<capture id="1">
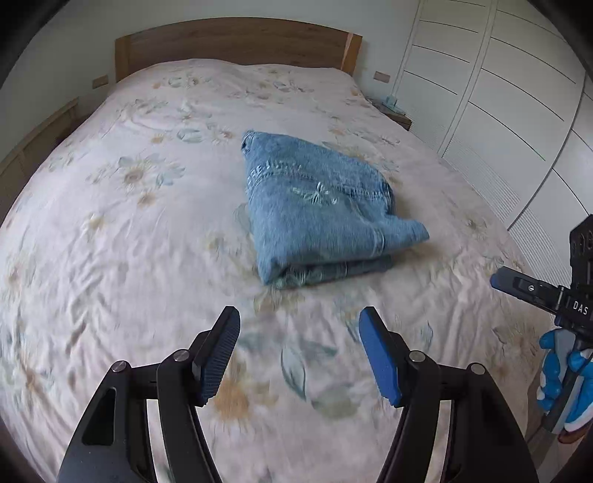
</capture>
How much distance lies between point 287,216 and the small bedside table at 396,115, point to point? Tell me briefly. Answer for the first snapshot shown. About 69.8 inches.
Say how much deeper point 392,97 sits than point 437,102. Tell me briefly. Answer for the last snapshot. Approximately 16.9 inches.
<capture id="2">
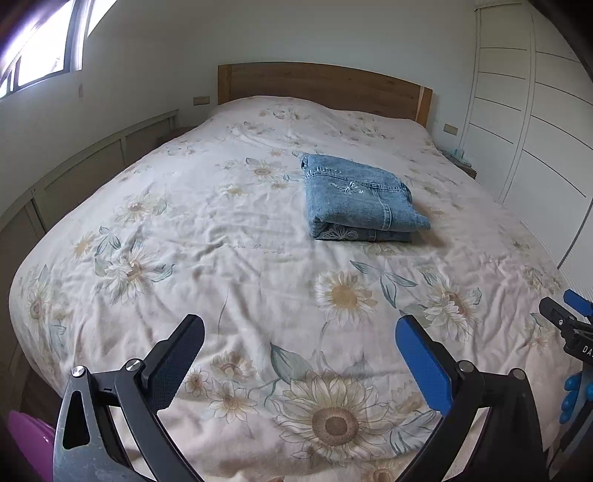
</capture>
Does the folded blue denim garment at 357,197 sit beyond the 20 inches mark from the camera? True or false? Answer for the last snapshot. False.
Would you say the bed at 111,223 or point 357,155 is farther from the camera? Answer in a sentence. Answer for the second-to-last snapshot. Point 357,155 is farther.
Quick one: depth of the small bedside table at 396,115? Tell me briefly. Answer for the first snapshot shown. Roughly 58.4 inches.
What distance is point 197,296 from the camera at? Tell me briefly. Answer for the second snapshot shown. Depth: 12.1 inches.
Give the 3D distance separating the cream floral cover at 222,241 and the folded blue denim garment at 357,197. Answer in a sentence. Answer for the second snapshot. My estimate is 10.8 inches.
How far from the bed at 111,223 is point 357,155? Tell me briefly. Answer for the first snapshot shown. ~24.1 inches
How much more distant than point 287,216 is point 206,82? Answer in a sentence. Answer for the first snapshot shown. My estimate is 22.0 inches.
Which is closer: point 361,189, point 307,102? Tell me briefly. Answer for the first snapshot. Should be point 361,189.
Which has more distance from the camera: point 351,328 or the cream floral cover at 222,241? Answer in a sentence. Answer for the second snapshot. The cream floral cover at 222,241 is the farther one.
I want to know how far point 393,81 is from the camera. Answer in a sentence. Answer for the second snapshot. It's roughly 55.5 inches from the lens.
